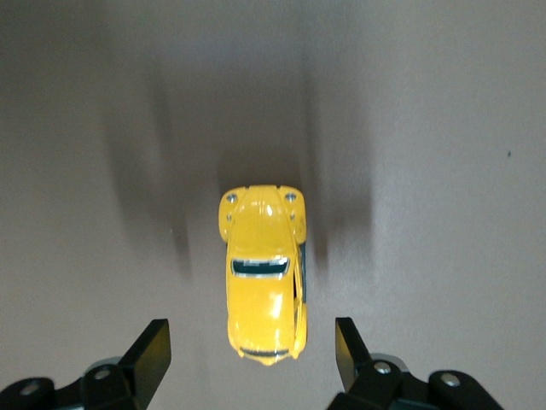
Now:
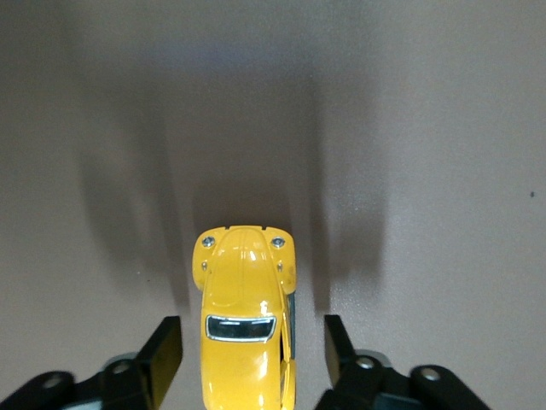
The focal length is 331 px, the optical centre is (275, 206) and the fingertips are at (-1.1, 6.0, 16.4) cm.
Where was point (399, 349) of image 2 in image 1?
[396, 294]
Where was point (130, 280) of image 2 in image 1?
[159, 235]
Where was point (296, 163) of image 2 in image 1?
[302, 133]
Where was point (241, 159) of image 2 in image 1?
[255, 129]
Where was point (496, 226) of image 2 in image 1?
[479, 183]
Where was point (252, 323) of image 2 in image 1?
[269, 264]
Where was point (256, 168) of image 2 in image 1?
[269, 137]
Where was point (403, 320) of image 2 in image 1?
[400, 268]
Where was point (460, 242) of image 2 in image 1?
[447, 197]
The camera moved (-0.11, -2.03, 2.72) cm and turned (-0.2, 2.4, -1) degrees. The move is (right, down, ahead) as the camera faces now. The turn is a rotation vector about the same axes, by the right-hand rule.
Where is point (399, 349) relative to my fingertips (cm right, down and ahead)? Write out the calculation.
In image 1: (396, 294)
Lens distortion: small
With the camera's turn undone = (396, 294) rotated by (0.2, -2.4, 1) degrees = (379, 293)
Disparity in y = 293 - 349 = -56 px
Pixels from centre = 293 - 206 = 87 px
Depth = (focal length * move down - pixels from centre * move ahead) / disparity = (331 * (-2.03) - 87 * 2.72) / (-56) = (-671.93 - 236.64) / (-56) = -908.57 / (-56) = 16.2 cm
Right of the camera ≈ 6.2 cm
Down from the camera ≈ 7.1 cm
From the fingertips = (right, down, depth) - fingertips = (6.2, 7.1, 16.2) - (-1.1, 6.0, 16.4) = (7.3, 1.1, -0.2) cm
Would closing now pinch that exact spot? no
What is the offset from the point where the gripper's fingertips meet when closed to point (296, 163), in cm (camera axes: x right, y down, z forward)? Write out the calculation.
In image 1: (302, 133)
Lens distortion: small
With the camera's turn undone = (302, 133) rotated by (0.2, -2.4, 1) degrees = (289, 132)
Disparity in y = 132 - 163 = -31 px
Pixels from centre = 132 - 206 = -74 px
Depth = (focal length * move down - pixels from centre * move ahead) / disparity = (331 * (-2.03) - (-74) * 2.72) / (-31) = (-671.93 - (-201.28)) / (-31) = -470.65 / (-31) = 15.2 cm
Right of the camera = (x - centre x) * depth / focal length = (296 - 275) * 15.2 / 331 = 1.0 cm
Down from the camera = (y - centre y) * depth / focal length = (163 - 206) * 15.2 / 331 = -2.0 cm
From the fingertips = (right, down, depth) - fingertips = (1.0, -2.0, 15.2) - (-1.1, 6.0, 16.4) = (2.1, -8.0, -1.2) cm
Would closing now pinch that exact spot? no
